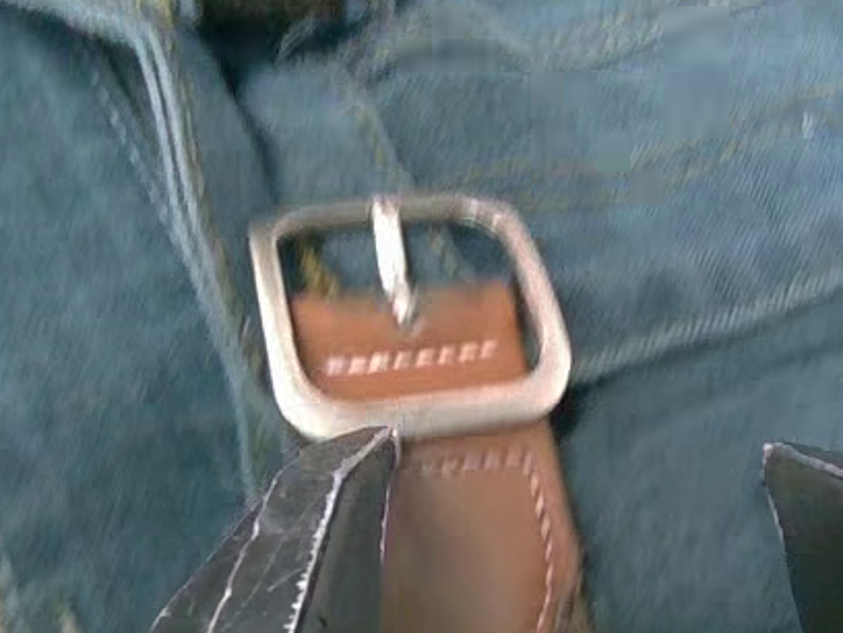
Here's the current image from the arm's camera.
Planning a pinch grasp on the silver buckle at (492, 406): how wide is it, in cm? It's about 4.2 cm across.
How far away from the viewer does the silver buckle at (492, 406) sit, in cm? It's 11.0 cm away.
